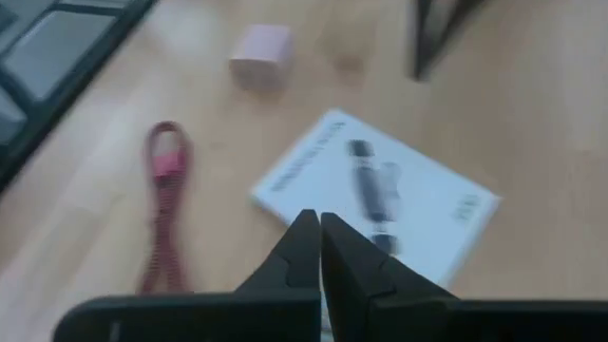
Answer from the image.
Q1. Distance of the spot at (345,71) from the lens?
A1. Its depth is about 27.2 centimetres.

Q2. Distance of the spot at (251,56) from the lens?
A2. Its depth is about 25.0 centimetres.

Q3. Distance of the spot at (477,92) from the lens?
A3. Its depth is about 24.9 centimetres.

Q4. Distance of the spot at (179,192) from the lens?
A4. Its depth is about 22.4 centimetres.

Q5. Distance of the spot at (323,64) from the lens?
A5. Its depth is about 27.8 centimetres.

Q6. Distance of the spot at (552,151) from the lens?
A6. Its depth is about 21.8 centimetres.

